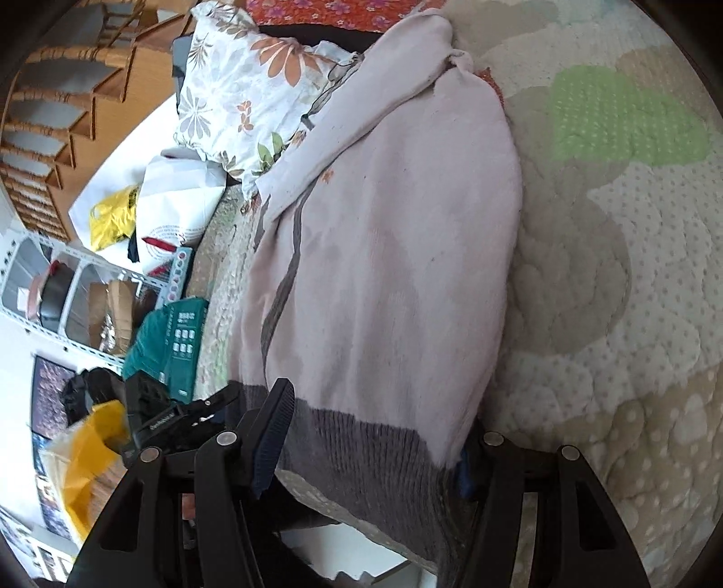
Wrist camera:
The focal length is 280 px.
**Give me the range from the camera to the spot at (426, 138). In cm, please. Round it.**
Around 15 centimeters.

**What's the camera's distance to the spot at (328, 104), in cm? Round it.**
Around 36 centimeters.

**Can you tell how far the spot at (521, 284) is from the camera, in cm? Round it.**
Around 9 centimeters.

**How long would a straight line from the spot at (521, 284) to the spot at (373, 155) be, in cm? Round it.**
Around 15 centimeters.

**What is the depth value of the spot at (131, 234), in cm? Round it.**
Around 75 centimeters.

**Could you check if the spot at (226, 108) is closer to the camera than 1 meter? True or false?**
True.

